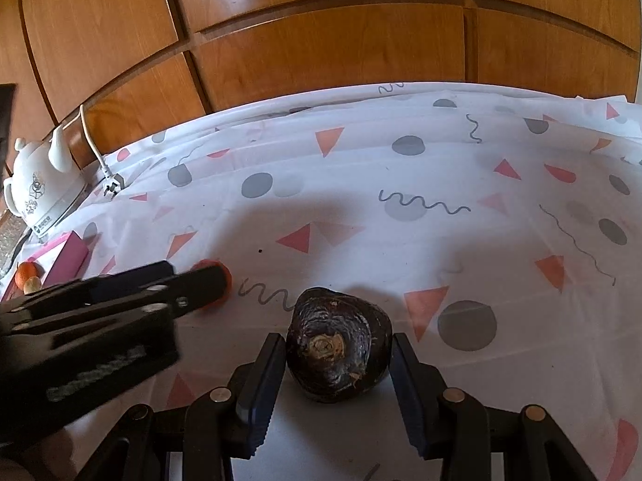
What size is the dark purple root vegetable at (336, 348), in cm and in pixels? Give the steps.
Real span ≈ 4.3 cm
Opposite edges: (287, 335), (388, 362)
Apparent span = √((388 − 287)² + (362 − 335)²) = 105 px
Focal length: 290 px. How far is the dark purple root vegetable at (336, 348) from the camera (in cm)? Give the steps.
Distance = focal length × real span / apparent span = 290 × 4.3 / 105 = 11.9 cm
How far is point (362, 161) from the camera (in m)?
0.24
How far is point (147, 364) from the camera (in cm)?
6.5
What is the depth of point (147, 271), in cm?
14.5
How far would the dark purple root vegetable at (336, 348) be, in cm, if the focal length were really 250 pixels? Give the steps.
Distance = focal length × real span / apparent span = 250 × 4.3 / 105 = 10.2 cm
